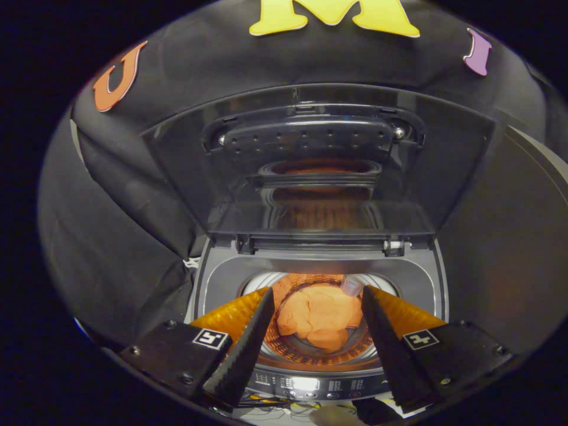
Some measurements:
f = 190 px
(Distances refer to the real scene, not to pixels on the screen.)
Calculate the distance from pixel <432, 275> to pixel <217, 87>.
Around 58.8 cm
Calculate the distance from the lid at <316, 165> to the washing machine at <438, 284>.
Around 22.0 cm
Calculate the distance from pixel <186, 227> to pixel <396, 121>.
Around 106.8 cm
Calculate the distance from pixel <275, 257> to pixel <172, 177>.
Around 18.3 cm
